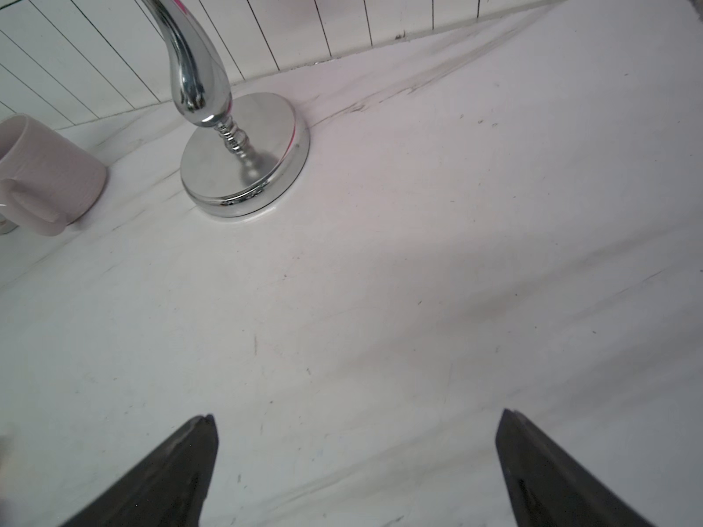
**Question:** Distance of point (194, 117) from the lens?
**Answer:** 0.265 m or so.

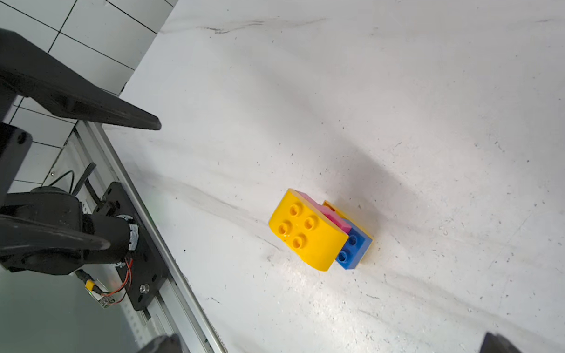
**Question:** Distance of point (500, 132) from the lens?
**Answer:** 0.250 m or so.

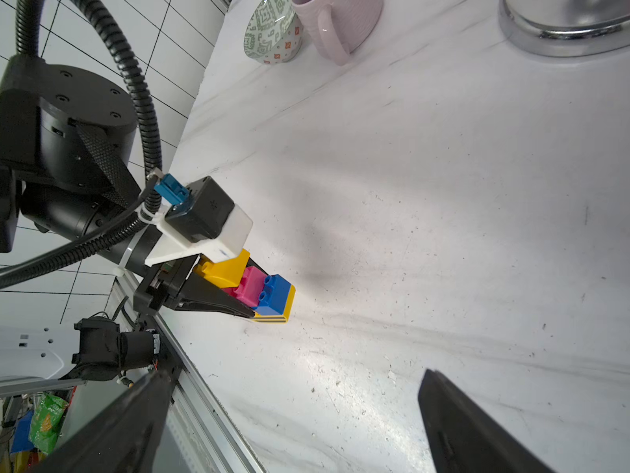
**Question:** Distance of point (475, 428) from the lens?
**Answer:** 0.072 m or so.

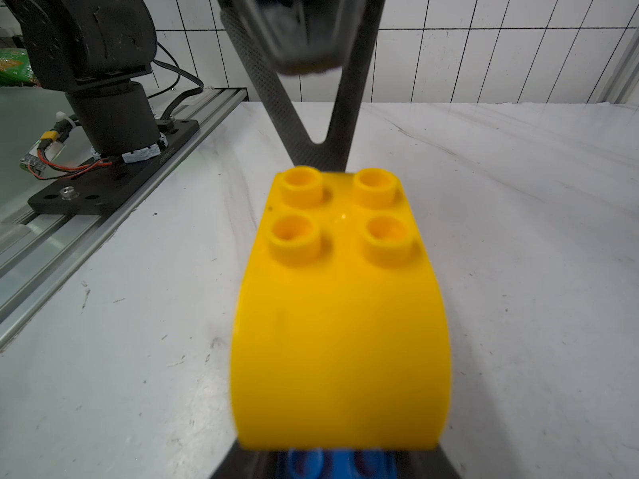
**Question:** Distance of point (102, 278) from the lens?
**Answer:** 0.178 m or so.

